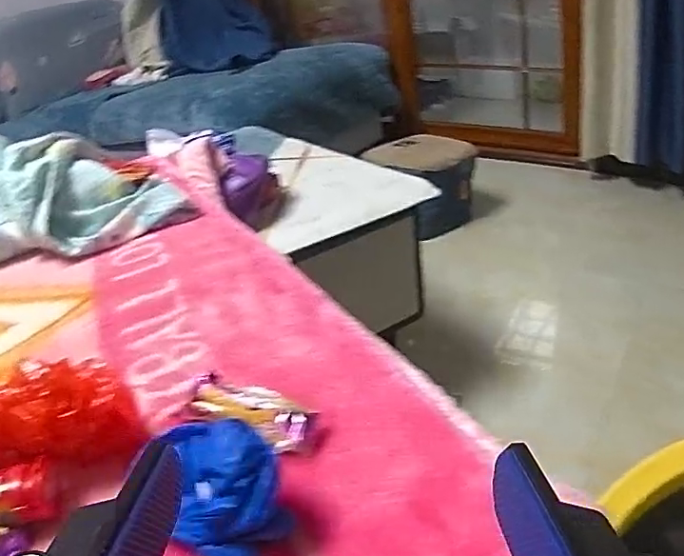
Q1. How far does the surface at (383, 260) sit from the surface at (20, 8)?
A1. 2.95m.

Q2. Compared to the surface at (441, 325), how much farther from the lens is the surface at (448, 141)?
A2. 0.45m.

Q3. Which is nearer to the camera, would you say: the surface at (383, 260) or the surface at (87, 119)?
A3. The surface at (383, 260).

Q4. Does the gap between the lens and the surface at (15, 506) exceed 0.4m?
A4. No.

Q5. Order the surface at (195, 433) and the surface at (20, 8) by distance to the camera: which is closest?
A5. The surface at (195, 433).

